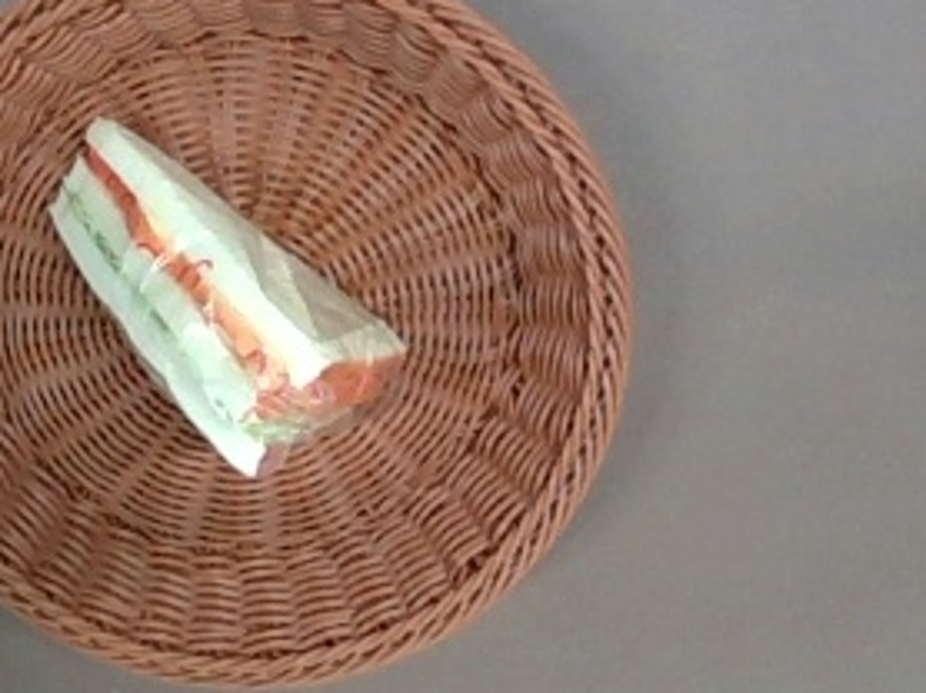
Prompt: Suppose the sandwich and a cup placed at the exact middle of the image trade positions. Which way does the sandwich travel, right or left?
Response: Right.

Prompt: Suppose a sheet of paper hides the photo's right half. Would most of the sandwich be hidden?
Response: No.

